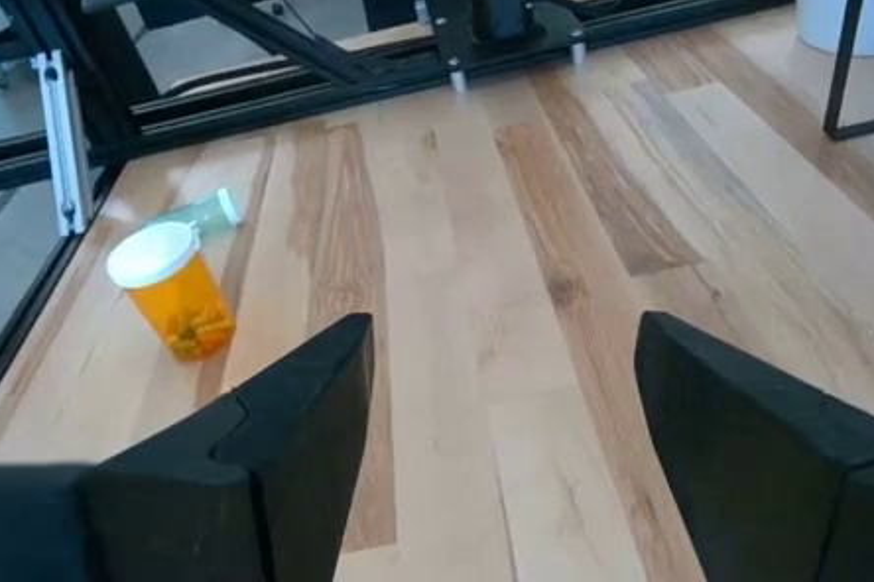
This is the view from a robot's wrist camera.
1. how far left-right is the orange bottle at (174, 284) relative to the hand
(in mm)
151 millimetres left.
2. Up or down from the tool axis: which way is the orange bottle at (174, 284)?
Down.
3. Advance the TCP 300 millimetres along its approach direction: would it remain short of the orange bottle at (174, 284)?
Nope.
